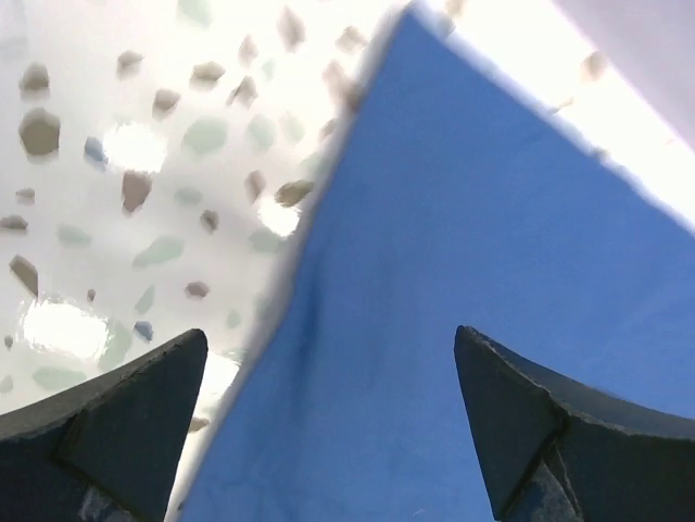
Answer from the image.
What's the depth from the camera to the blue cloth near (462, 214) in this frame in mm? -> 278
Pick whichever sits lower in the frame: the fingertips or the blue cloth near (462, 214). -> the fingertips
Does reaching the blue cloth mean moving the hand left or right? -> right
